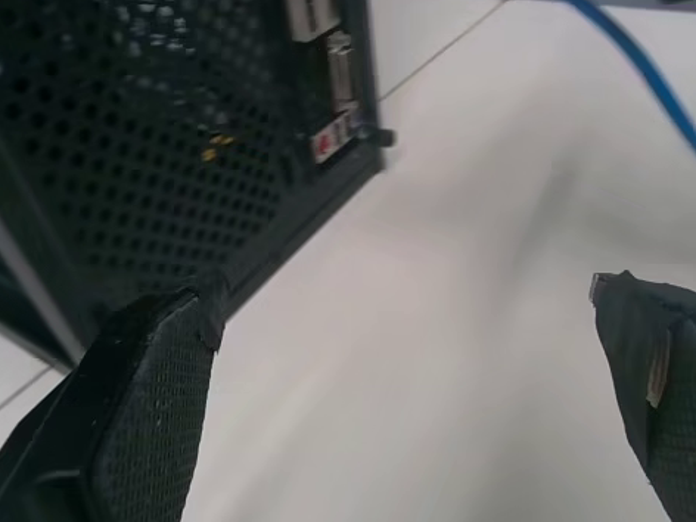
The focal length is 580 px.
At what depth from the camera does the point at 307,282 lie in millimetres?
272

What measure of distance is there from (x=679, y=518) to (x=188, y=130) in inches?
7.13

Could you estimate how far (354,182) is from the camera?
12.26 inches

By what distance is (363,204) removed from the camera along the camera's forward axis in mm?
311

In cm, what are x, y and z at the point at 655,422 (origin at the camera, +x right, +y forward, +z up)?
(4.3, 8.0, -2.3)

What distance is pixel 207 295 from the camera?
0.317 ft

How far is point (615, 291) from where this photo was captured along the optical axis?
3.72 inches

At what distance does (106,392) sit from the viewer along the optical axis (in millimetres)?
66

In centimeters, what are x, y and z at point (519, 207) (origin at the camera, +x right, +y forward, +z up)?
(8.6, 28.9, 2.7)

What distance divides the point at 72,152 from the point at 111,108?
0.018 m

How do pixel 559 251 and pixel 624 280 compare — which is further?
pixel 559 251

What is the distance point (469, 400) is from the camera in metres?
0.209

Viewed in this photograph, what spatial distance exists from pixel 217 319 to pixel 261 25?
15.3 centimetres

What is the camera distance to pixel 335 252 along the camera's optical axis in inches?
11.23

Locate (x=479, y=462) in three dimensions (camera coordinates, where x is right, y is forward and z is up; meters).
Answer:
(0.043, 0.190, -0.066)

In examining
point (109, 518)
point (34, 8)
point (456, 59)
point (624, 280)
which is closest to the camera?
point (109, 518)

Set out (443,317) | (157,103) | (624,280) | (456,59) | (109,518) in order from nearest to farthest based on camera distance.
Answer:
(109,518) → (624,280) → (157,103) → (443,317) → (456,59)

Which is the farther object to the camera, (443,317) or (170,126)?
(443,317)

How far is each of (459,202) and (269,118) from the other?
4.45 inches

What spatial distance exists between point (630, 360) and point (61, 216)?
6.17 inches

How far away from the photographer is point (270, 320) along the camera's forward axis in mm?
258

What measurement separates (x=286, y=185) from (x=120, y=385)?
0.659 feet

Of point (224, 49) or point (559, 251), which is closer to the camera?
point (224, 49)
